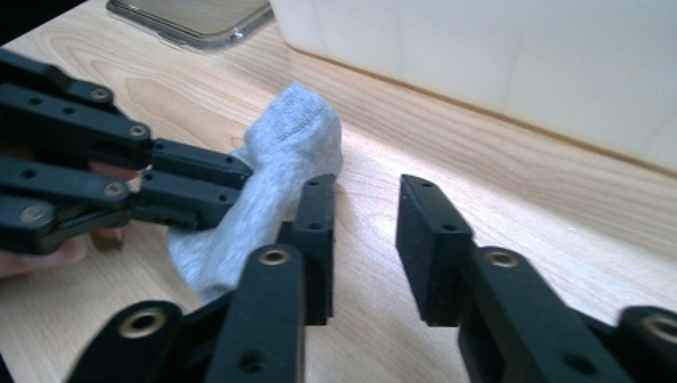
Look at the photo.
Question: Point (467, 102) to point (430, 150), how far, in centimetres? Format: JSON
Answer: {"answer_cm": 3.4}

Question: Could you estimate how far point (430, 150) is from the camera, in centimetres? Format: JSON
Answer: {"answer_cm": 17.1}

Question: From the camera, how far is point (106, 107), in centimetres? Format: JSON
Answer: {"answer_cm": 14.1}

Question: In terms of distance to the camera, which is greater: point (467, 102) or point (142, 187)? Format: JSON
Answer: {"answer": "point (467, 102)"}

